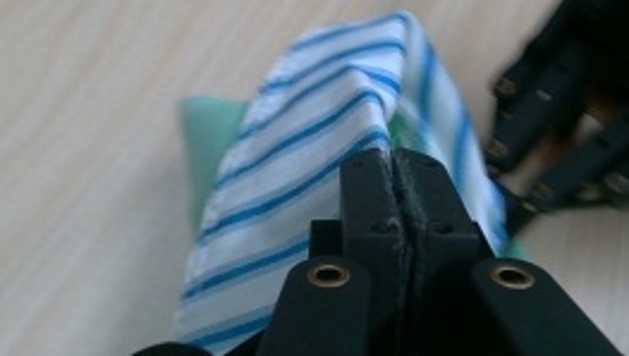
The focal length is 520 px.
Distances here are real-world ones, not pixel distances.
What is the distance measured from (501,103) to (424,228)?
0.121 metres

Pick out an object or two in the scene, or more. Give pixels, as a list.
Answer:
- striped cloth [314, 149]

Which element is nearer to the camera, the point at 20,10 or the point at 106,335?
the point at 106,335

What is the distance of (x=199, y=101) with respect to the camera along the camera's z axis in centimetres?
25.0

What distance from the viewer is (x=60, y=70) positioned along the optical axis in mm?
251

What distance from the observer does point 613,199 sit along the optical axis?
15.8 cm

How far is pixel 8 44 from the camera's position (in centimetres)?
25.6

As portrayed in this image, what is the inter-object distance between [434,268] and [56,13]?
0.863 ft

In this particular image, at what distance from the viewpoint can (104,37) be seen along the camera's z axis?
0.265 metres

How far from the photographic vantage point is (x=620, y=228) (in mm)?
238

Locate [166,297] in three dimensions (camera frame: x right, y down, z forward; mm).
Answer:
(-56, 45, 202)

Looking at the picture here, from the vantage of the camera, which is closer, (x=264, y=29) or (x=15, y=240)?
(x=15, y=240)

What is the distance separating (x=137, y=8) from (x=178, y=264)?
0.483 ft

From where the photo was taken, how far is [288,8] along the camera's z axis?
11.40 inches

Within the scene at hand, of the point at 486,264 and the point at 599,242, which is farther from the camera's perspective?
the point at 599,242

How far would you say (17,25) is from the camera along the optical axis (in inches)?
10.37

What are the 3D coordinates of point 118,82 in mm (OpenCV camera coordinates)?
(-93, -46, 252)

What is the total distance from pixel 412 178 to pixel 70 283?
160 mm
